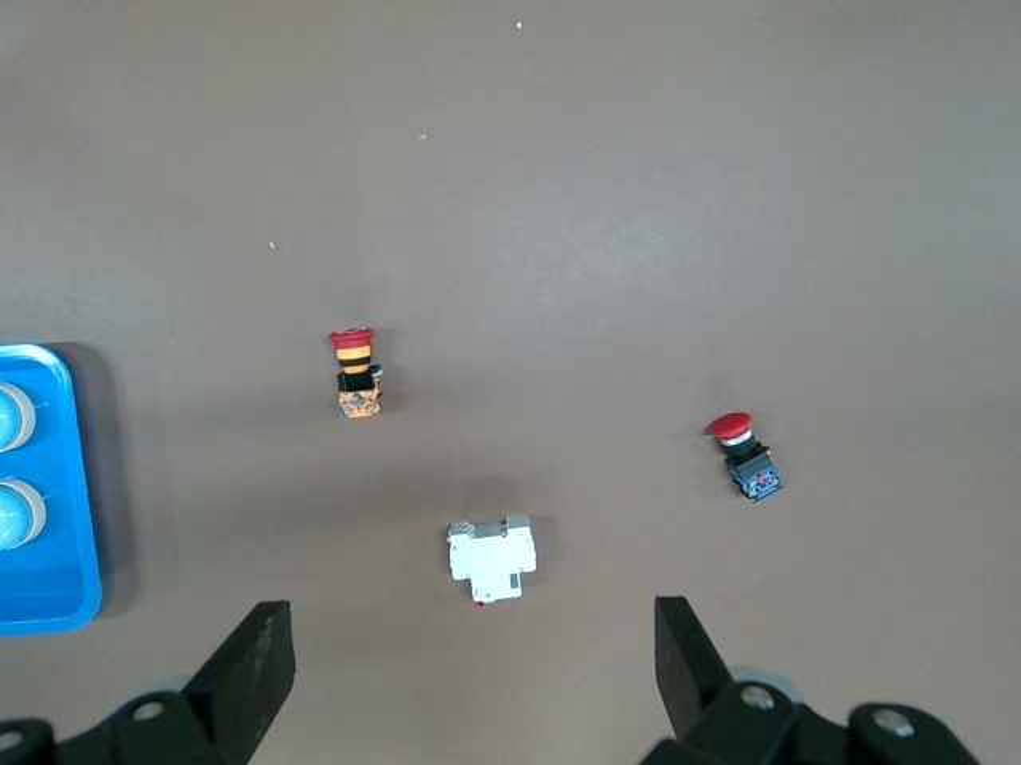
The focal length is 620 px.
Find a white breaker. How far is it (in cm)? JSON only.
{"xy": [487, 558], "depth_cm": 56.2}
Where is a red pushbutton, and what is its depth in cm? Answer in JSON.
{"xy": [744, 455], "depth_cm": 56.7}
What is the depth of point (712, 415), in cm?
58.9
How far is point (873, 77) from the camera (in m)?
0.55
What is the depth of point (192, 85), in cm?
53.5
